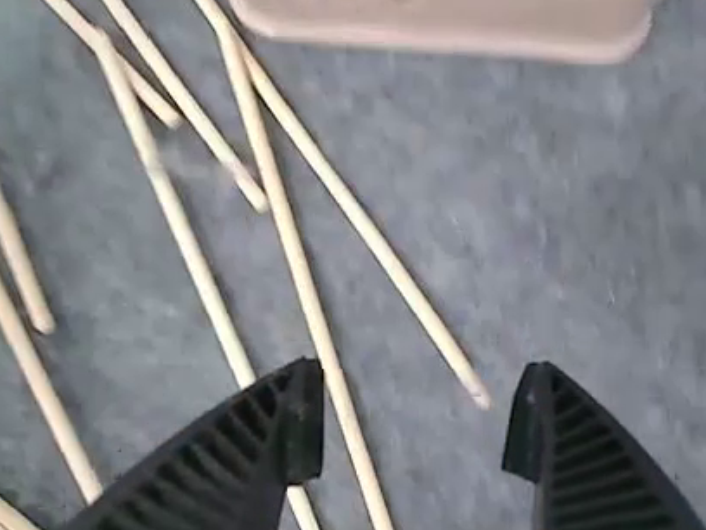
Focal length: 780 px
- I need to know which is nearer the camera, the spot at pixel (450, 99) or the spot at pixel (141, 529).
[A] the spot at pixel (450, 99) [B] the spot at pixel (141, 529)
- B
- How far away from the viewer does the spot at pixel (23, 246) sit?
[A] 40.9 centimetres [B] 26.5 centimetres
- B
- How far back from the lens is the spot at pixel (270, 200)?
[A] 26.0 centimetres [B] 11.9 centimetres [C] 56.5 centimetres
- A
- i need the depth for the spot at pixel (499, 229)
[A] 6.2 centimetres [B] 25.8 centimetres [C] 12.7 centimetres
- B
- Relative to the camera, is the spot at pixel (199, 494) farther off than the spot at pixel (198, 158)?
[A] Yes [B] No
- B
